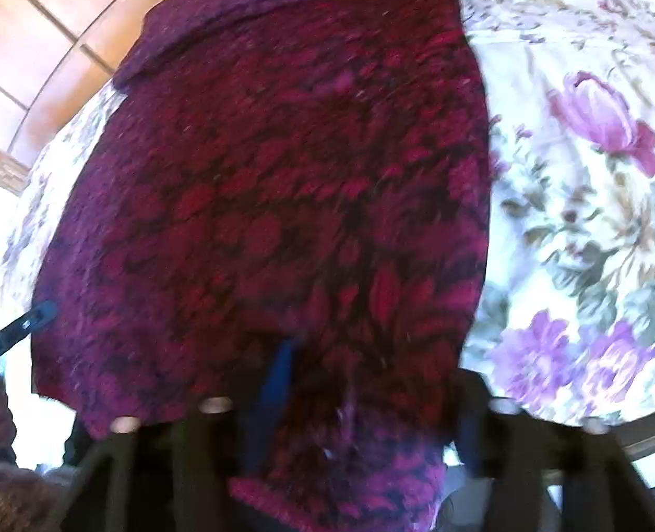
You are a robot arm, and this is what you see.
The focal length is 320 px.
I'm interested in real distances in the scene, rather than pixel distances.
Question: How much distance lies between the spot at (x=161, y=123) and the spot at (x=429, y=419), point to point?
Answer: ~275 mm

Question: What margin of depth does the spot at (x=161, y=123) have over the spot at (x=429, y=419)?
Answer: ~134 mm

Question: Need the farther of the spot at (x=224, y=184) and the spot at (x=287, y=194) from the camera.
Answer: the spot at (x=224, y=184)

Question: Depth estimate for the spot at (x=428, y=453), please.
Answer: ~87 mm

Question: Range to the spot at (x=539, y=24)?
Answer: ~127 mm

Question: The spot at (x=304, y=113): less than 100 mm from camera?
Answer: no

